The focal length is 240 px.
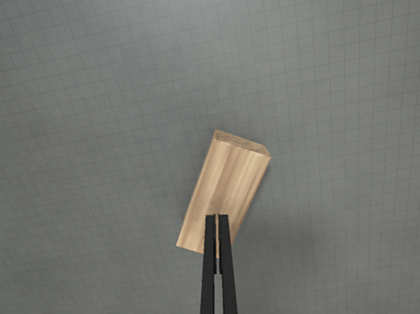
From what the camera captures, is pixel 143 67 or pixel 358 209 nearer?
pixel 143 67

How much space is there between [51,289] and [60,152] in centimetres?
13.1

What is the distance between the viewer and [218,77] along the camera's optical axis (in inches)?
5.63

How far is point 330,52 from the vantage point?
0.135 meters

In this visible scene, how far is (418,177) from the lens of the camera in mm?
157

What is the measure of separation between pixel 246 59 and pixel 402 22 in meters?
0.085

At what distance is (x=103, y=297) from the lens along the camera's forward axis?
0.210 m

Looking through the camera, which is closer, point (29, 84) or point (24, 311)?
point (29, 84)

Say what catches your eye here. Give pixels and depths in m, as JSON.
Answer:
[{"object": "block", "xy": [224, 187], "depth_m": 0.140}]

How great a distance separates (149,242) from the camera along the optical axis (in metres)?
0.187

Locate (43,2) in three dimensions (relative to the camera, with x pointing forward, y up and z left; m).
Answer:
(0.135, 0.085, 0.091)

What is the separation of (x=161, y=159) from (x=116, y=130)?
0.034 metres

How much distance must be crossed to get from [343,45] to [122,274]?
0.740ft

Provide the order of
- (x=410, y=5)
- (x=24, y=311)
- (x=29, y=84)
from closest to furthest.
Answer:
1. (x=410, y=5)
2. (x=29, y=84)
3. (x=24, y=311)

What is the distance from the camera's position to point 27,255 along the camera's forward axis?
198 millimetres

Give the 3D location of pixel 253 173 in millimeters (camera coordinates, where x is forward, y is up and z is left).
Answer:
(136, -9, -25)

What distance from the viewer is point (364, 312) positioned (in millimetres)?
201

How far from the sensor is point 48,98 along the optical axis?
0.153 metres
